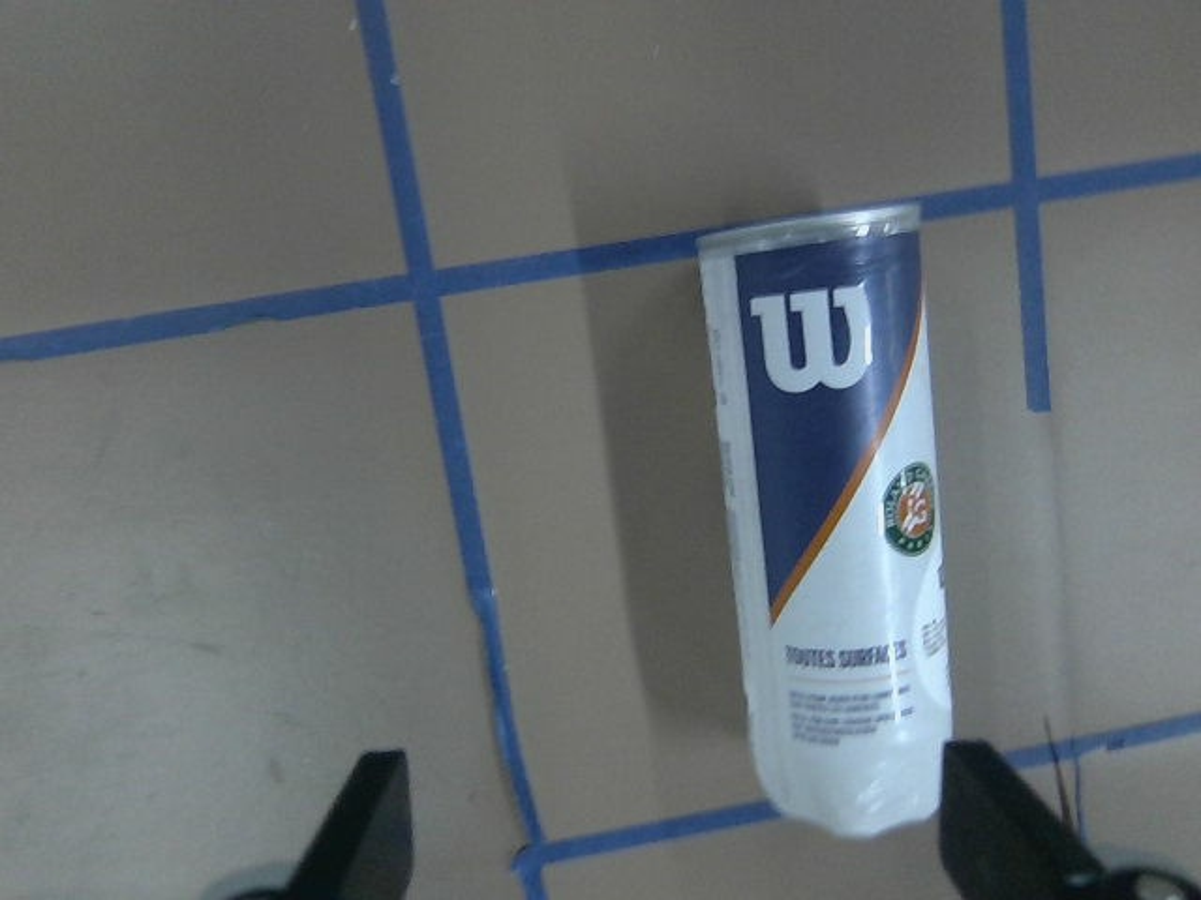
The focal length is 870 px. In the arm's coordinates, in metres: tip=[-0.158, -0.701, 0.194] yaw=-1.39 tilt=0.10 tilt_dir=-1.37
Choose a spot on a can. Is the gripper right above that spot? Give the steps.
Can: at (815, 299)
Where the gripper would land: (593, 550)
Offset right in the picture ~ 0.065 m
Offset up in the picture ~ 0.092 m
Picture right, in the arm's axes = (cos(yaw), sin(yaw)) = (cos(-1.39), sin(-1.39)) = (0.180, -0.984)
Picture up, in the arm's axes = (-sin(yaw), cos(yaw)) = (0.984, 0.180)
Move = offset right * picture right + offset up * picture up = 0.065 * (0.180, -0.984) + 0.092 * (0.984, 0.180) = (0.102, -0.047) m
Target = tip + move = (-0.158, -0.701) + (0.102, -0.047) = (-0.056, -0.748) m
Distance to move = sqrt(0.102**2 + (-0.047)**2) = 0.112 m
Lined up (within 0.02 m)? 0.112 >= 0.02, so no
